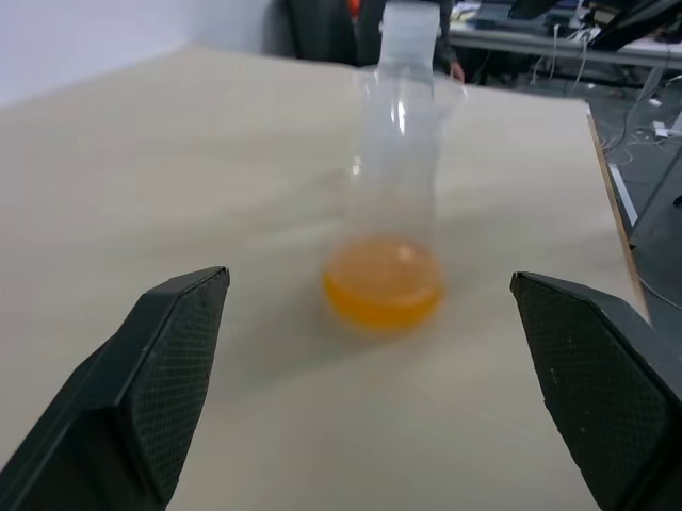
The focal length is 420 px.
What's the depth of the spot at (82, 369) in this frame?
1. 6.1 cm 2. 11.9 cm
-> 1
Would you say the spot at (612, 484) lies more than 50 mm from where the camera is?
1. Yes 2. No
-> 1
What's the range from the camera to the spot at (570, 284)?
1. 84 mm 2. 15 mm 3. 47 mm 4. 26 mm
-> 1
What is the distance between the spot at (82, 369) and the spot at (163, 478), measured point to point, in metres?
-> 0.022 m
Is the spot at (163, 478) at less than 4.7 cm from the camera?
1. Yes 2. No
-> 2
